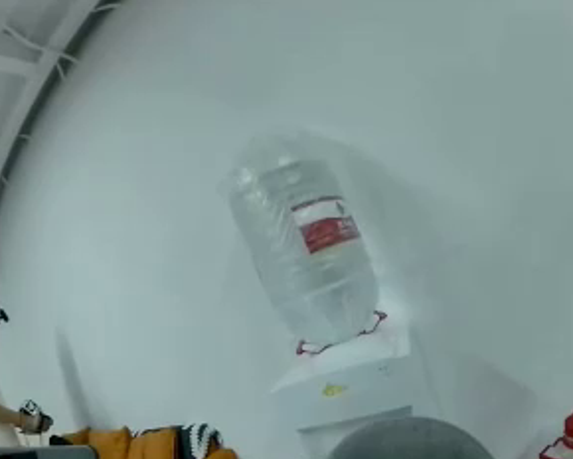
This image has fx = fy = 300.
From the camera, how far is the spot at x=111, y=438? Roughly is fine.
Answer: 122 cm
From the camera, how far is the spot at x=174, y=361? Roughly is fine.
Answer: 110 cm
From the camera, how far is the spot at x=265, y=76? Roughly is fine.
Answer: 99 cm
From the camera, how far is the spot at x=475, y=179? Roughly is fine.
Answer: 68 cm
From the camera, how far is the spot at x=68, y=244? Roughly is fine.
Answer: 154 cm
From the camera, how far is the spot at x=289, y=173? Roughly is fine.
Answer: 67 cm
